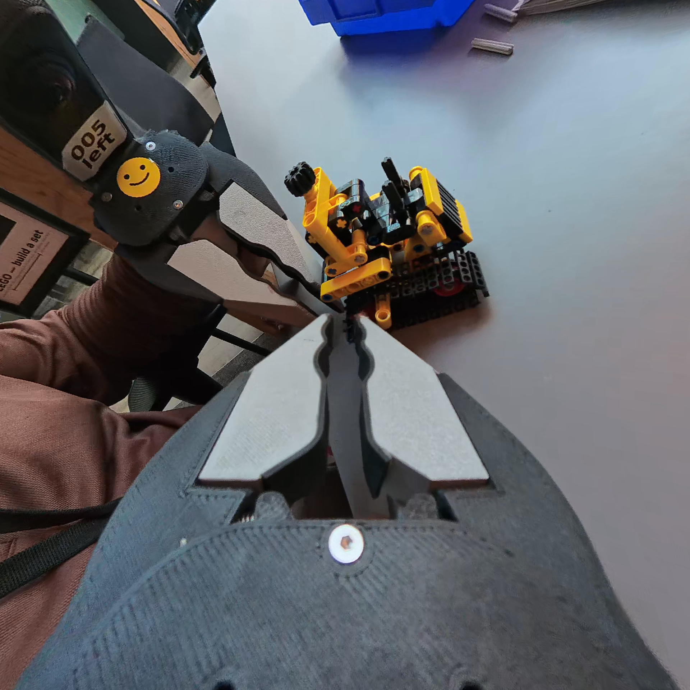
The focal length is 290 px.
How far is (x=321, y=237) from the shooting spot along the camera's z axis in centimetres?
12.7

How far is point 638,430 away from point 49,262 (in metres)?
0.873

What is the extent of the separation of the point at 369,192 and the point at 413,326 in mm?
125

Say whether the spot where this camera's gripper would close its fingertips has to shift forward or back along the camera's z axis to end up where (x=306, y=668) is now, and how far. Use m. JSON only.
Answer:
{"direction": "back", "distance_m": 0.115}

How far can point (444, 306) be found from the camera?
15.1 cm

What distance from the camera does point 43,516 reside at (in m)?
0.162

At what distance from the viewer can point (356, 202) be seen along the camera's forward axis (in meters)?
0.124

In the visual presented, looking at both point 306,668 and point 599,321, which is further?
point 599,321

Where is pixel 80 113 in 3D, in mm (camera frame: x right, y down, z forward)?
(-124, -109, 136)

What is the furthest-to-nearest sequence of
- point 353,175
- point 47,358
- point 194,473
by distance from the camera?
point 47,358, point 353,175, point 194,473

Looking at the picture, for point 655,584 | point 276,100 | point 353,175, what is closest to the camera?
point 655,584

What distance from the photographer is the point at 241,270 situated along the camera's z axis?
17.0cm

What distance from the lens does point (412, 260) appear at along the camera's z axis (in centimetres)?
14.3

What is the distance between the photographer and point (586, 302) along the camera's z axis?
12.0 cm

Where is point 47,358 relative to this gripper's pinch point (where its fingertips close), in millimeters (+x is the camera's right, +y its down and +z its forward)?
(-308, 28, 147)

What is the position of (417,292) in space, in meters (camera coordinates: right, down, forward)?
(0.035, -0.026, 0.140)

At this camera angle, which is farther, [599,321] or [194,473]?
[599,321]

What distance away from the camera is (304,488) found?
72mm

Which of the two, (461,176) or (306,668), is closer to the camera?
(306,668)

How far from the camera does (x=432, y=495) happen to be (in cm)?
6.2

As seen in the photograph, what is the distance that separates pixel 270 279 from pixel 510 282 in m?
1.060

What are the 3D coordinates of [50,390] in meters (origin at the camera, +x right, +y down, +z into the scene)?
(-0.266, 0.041, 0.262)

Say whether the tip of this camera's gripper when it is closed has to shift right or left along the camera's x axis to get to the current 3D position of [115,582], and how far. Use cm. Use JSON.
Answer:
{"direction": "left", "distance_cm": 3.8}

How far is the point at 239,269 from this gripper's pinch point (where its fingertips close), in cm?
7.1

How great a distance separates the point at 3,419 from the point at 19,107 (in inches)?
8.17

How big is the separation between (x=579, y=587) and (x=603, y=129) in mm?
194

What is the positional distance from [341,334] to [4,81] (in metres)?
0.170
